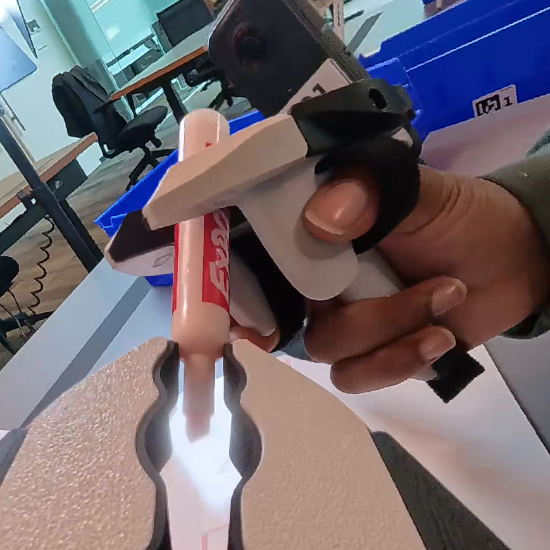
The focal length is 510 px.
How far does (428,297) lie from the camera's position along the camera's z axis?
0.207 meters

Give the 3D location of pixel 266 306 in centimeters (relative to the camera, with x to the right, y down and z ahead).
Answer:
(-0.5, 1.4, 20.3)

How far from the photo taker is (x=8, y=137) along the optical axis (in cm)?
80.9

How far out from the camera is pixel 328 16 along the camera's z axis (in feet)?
3.579

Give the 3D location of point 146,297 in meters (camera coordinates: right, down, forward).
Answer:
(-0.161, 0.031, 0.616)

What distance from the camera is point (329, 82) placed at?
260mm

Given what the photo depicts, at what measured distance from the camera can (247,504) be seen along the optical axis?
7.4cm

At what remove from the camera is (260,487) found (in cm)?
7.8

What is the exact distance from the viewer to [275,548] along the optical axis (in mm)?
67

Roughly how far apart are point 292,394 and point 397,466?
0.026 meters

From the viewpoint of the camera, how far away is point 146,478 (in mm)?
77

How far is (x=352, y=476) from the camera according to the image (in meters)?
0.083

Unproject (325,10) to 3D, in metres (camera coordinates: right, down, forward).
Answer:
(0.073, -0.452, 1.053)
